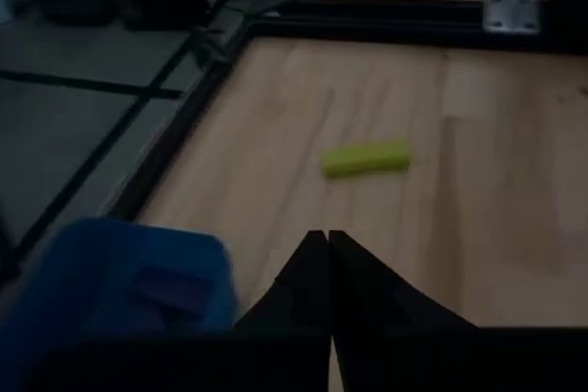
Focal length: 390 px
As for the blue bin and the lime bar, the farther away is the lime bar.
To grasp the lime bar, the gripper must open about 1.0 inches.
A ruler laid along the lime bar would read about 3.1 inches.
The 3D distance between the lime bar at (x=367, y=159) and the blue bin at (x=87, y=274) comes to 9.5 inches.
